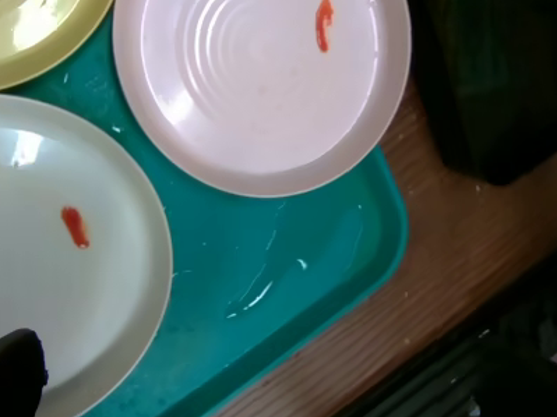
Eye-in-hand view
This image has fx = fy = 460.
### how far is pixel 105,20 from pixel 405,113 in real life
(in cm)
22 centimetres.

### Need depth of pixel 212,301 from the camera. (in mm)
308 millimetres.

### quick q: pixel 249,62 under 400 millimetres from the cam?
Yes.

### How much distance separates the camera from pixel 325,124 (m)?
0.31 metres.

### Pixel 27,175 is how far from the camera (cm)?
24 centimetres.

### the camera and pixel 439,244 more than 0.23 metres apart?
Yes.

